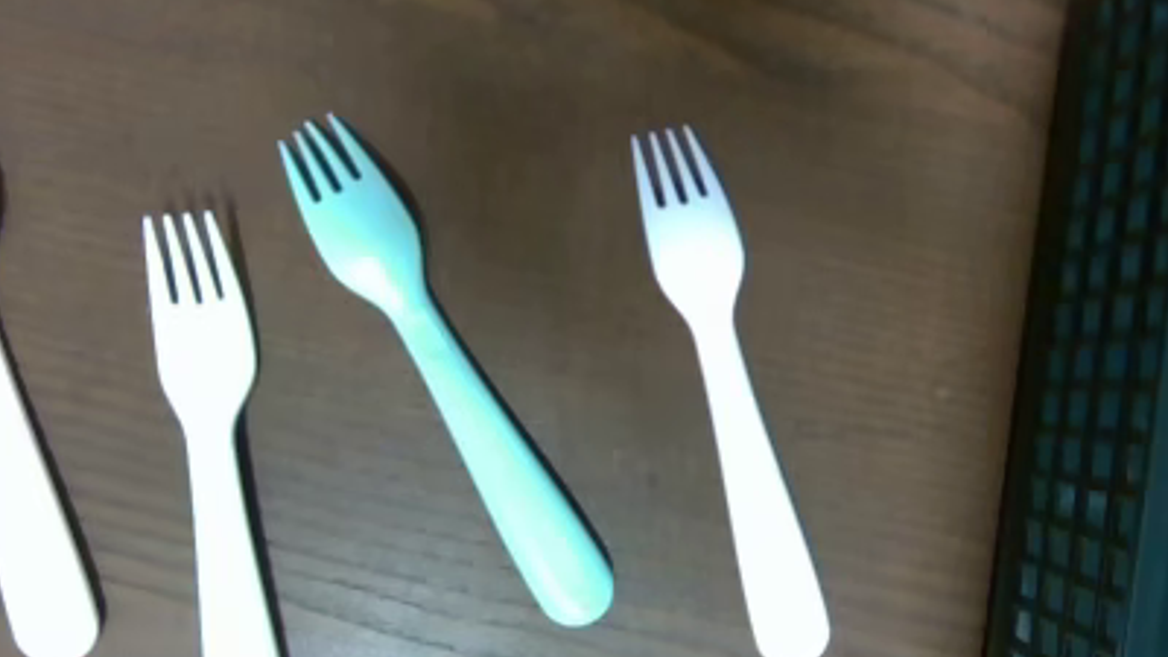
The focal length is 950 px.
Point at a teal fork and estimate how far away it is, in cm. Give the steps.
Position in the image: (357, 217)
Endpoints: (301, 129), (594, 617)
Apparent size = sqrt((594 - 301)**2 + (617 - 129)**2) = 569 px
True size ~ 15.9 cm
Distance = focal length * true size / apparent size = 950 * 15.9 / 569 = 26.5 cm
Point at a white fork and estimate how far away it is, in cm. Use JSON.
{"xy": [200, 310], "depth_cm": 25.9}
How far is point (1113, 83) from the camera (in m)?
0.246
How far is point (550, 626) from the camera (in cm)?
27.3
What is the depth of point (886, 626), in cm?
28.2
